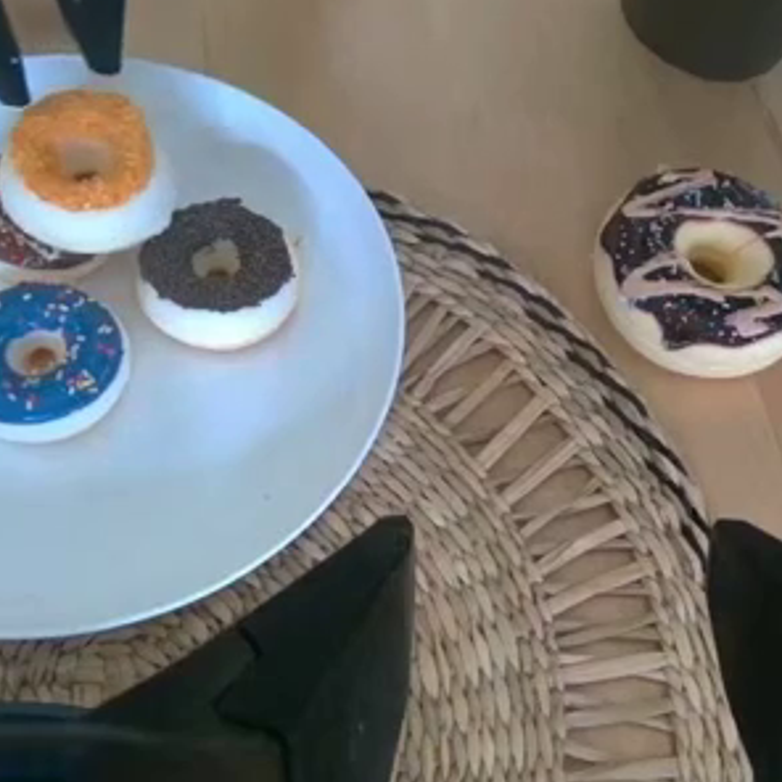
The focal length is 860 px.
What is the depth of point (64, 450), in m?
0.26
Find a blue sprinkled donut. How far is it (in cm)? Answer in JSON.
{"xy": [22, 389], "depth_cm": 23.9}
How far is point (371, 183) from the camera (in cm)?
32.6
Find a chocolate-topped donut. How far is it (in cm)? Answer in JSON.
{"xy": [704, 252], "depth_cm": 30.7}
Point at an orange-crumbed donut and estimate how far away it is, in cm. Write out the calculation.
Position in the image: (80, 117)
Edges: (9, 150), (151, 150)
Apparent size = 151 - 9 = 142 px
Actual size ≈ 3.9 cm
Distance from the camera = focal length × actual size / apparent size = 860 × 3.9 / 142 = 23.6 cm
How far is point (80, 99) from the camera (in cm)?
25.0
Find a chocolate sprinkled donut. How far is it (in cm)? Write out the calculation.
Position in the image: (220, 220)
Edges: (141, 276), (284, 240)
Apparent size = √((284 - 141)² + (276 - 240)²) = 147 px
Actual size ≈ 4.5 cm
Distance from the camera = focal length × actual size / apparent size = 860 × 4.5 / 147 = 26.3 cm
